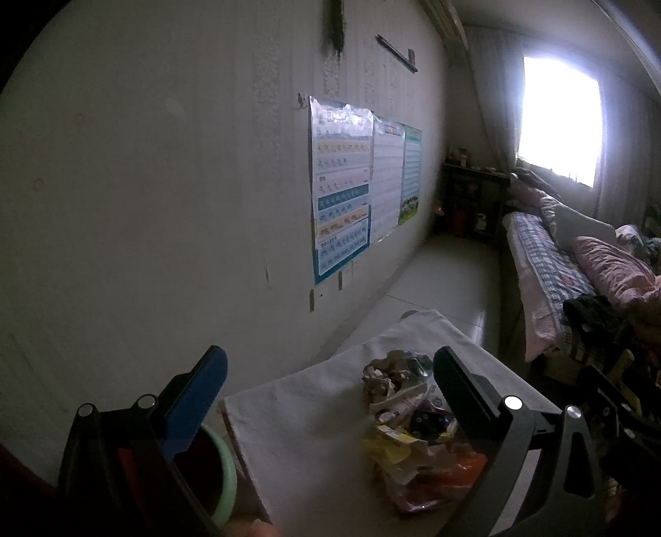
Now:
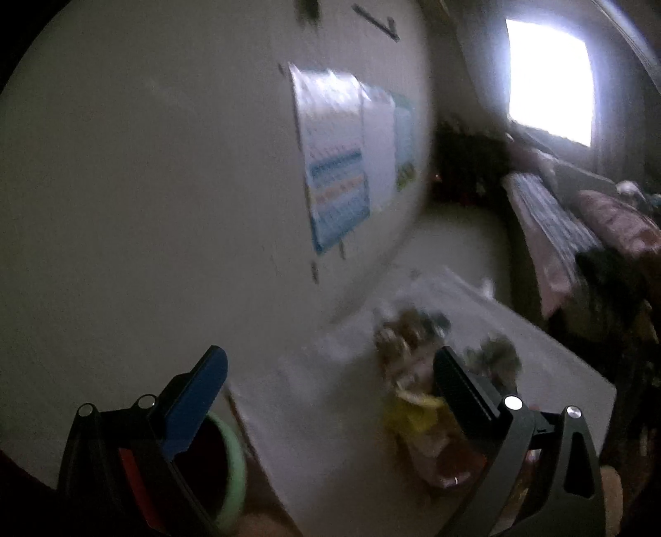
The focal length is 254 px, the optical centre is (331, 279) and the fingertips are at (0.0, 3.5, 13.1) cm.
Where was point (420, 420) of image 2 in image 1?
[395, 452]
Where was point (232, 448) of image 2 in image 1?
[226, 461]
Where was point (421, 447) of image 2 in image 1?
[394, 475]
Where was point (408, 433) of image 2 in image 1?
[384, 462]
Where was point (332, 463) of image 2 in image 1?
[315, 481]
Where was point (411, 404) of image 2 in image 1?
[389, 437]
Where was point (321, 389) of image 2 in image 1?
[309, 414]
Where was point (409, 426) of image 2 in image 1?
[385, 457]
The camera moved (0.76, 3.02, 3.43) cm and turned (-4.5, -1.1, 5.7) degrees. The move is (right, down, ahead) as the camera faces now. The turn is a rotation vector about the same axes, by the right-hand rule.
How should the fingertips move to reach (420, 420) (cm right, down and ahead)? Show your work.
In image 1: (395, 452)
Lens distortion: too large to triangulate
Estimated depth ≈ 22.9 cm
Right of the camera ≈ 9.5 cm
Down from the camera ≈ 15.0 cm
From the fingertips = (right, down, depth) - fingertips = (9.5, 15.0, 22.9) - (0.0, 3.5, 13.1) = (9.5, 11.5, 9.8) cm
Between the fingers? no
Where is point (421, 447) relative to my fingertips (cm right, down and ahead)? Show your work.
In image 1: (394, 475)
Lens distortion: too large to triangulate
Estimated depth ≈ 21.1 cm
Right of the camera ≈ 9.4 cm
Down from the camera ≈ 17.5 cm
From the fingertips = (right, down, depth) - fingertips = (9.4, 17.5, 21.1) - (0.0, 3.5, 13.1) = (9.4, 14.0, 8.0) cm
Between the fingers? no
